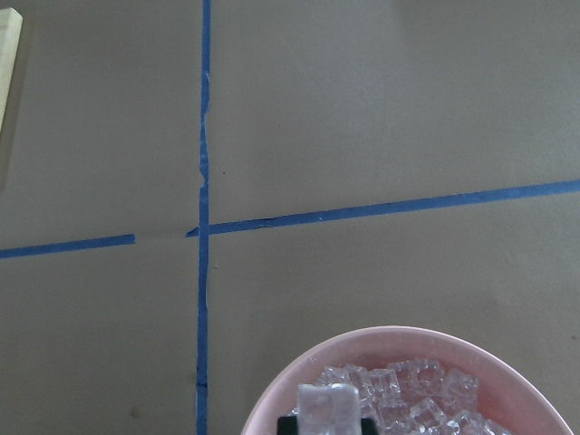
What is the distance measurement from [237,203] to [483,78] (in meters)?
0.27

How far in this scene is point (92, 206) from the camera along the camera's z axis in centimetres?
44.2

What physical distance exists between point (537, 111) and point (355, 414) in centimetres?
35.5

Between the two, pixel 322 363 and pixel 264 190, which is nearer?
pixel 322 363

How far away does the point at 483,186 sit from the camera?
373mm

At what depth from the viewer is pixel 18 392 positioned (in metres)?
0.39

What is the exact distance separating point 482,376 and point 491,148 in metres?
0.21

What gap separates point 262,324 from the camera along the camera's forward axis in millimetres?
371

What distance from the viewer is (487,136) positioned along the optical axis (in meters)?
0.39

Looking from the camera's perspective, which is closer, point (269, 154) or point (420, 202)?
point (420, 202)

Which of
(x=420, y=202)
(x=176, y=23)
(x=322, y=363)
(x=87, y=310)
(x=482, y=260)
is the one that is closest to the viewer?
(x=322, y=363)

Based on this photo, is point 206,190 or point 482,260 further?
point 206,190

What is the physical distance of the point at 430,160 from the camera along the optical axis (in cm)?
39.0

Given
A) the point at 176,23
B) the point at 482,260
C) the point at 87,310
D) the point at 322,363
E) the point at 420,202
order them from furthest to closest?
the point at 176,23 > the point at 87,310 > the point at 420,202 > the point at 482,260 > the point at 322,363

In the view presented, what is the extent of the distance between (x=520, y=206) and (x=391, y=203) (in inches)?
4.27

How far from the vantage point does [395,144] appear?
1.314ft

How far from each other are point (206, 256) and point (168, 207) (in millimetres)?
69

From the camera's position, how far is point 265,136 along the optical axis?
0.43 metres

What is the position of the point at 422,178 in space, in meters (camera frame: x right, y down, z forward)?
(0.121, -0.034, 0.385)

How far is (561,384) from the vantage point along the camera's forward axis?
316mm

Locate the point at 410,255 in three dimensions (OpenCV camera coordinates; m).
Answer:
(0.105, 0.034, 0.366)

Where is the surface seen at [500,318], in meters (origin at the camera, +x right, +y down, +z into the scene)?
(0.169, 0.083, 0.338)

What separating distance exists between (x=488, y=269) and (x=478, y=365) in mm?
118
